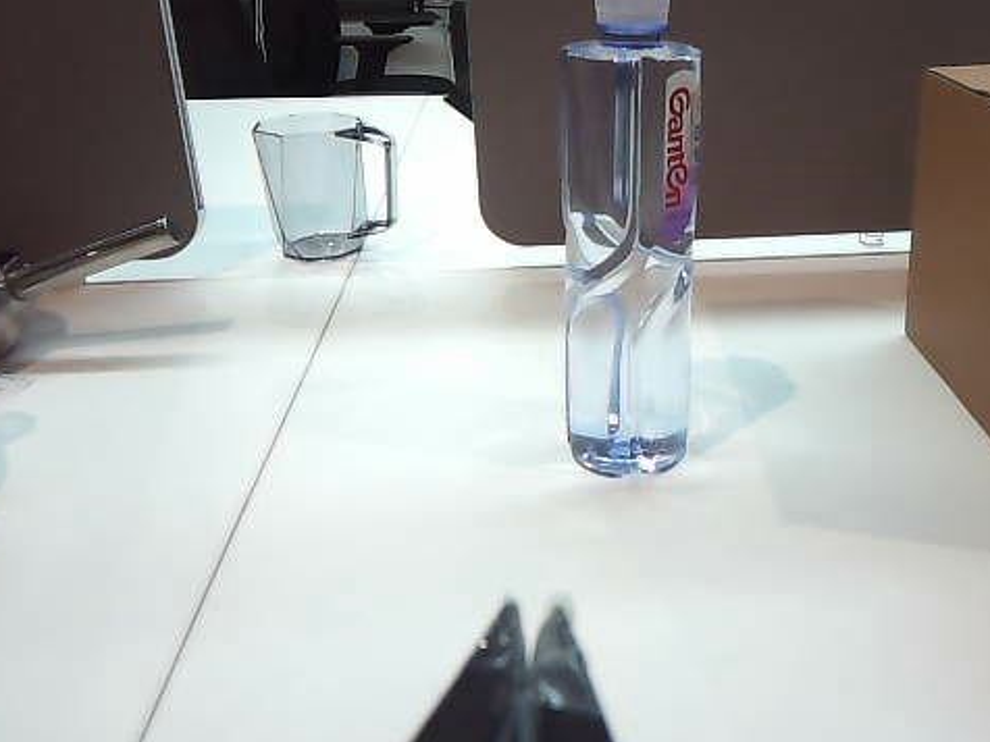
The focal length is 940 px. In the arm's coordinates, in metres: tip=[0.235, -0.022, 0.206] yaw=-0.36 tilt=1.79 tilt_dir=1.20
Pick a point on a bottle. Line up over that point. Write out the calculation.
Bottle: at (631, 233)
Spot straight below the gripper: below the image
Error right in the image ≈ 0.010 m
Error up in the image ≈ 0.329 m
Image right, in the arm's axes = (cos(yaw), sin(yaw)) = (cos(-0.36), sin(-0.36)) = (0.936, -0.352)
Image up, in the arm's axes = (-sin(yaw), cos(yaw)) = (0.352, 0.936)
Move = error right × image right + error up × image up = 0.010 × (0.936, -0.352) + 0.329 × (0.352, 0.936) = (0.125, 0.304) m
Goal = tip + move = (0.235, -0.022) + (0.125, 0.304) = (0.360, 0.282) m
Distance to move = √(0.125² + 0.304²) = 0.329 m
Lined up to begin with (within 0.02 m)? 0.329 ≥ 0.02, so no
